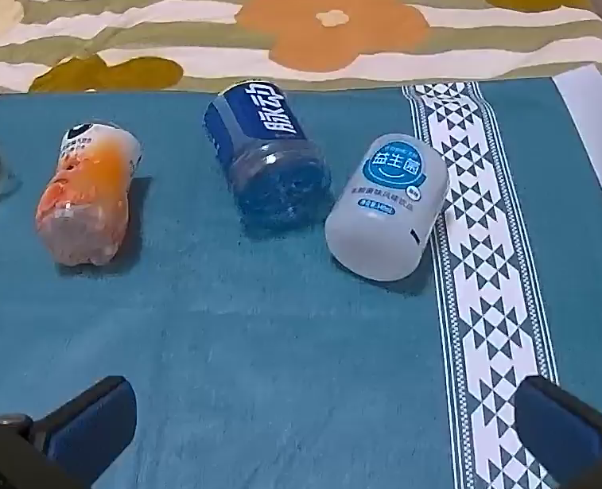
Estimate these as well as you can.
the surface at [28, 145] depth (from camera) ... 45cm
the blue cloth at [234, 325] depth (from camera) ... 35cm
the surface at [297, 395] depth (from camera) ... 33cm
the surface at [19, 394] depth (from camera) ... 32cm
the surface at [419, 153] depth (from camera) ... 36cm
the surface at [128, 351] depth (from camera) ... 34cm
